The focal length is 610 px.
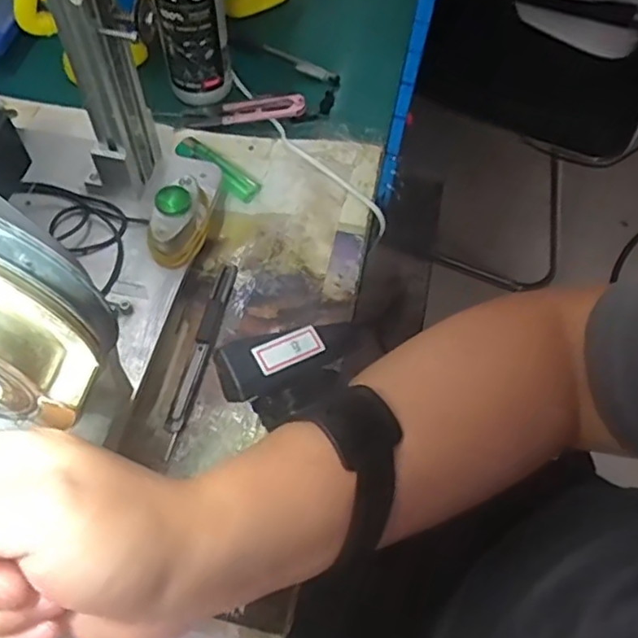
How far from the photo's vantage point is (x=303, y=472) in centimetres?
26.4

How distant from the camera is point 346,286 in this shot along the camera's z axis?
42.3cm

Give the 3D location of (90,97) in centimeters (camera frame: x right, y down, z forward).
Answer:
(-13.9, -13.5, 36.7)

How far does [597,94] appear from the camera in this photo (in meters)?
0.955

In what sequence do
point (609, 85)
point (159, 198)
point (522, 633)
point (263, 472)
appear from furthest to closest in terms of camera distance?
point (609, 85)
point (159, 198)
point (522, 633)
point (263, 472)

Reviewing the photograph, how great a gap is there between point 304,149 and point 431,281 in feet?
2.722

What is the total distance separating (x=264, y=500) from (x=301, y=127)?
0.339 m

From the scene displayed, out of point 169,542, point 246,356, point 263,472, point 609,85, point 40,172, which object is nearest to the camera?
point 169,542

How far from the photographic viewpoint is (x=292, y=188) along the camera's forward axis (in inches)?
18.00

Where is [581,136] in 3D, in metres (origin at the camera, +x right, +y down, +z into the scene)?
(0.459, -0.320, 1.073)

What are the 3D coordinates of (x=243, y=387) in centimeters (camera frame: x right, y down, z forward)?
(-3.6, 3.3, 29.0)

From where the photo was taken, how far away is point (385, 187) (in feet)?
1.509

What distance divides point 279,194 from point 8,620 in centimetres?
32.3

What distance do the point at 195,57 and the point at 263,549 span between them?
375mm

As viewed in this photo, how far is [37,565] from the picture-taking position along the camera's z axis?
8.12 inches

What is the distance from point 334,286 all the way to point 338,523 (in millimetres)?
192

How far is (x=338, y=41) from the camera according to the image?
641 mm

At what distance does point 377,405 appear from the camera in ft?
0.952

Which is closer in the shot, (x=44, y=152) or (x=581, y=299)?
(x=581, y=299)

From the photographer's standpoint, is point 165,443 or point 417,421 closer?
point 417,421

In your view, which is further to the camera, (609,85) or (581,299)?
(609,85)

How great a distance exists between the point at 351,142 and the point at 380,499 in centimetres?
29.5

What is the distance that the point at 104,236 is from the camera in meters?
0.416
